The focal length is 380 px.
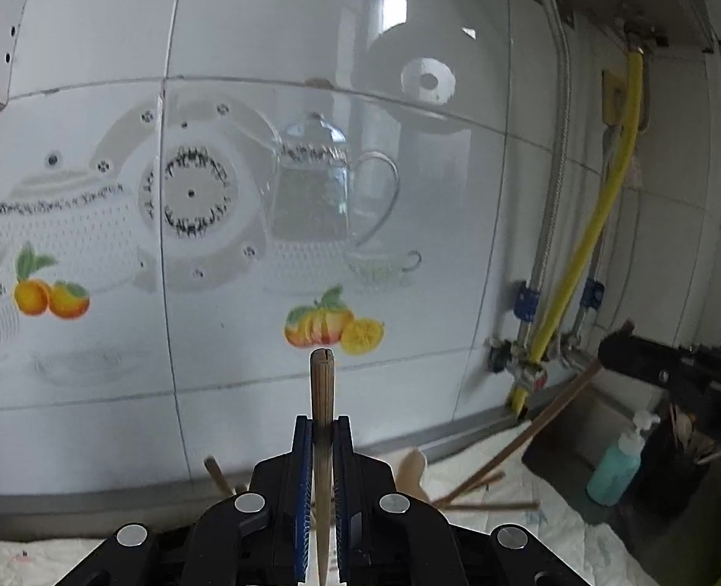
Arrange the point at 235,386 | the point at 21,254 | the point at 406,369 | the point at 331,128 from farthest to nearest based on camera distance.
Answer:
1. the point at 406,369
2. the point at 235,386
3. the point at 331,128
4. the point at 21,254

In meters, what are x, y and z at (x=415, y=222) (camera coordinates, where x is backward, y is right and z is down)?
(-0.349, 0.051, -0.066)

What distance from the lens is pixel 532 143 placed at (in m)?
0.39

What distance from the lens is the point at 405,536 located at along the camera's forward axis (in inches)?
2.65

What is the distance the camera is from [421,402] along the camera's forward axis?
43.4 centimetres

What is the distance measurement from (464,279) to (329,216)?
17.2cm

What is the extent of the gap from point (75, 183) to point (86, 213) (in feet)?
0.08

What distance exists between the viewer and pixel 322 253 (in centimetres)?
31.5

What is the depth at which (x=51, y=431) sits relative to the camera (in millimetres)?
237

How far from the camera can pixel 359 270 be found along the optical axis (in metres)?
0.34

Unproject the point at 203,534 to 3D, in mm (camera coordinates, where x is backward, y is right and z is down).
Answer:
(-60, -31, 48)

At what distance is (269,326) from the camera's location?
313 mm

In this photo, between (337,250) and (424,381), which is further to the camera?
(424,381)

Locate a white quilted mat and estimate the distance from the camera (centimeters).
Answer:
[557,538], 39.3 centimeters

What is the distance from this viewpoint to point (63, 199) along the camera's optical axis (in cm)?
20.2

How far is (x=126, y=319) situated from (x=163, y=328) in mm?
31

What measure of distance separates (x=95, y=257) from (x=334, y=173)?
0.20 meters

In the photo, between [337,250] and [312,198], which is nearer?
[312,198]
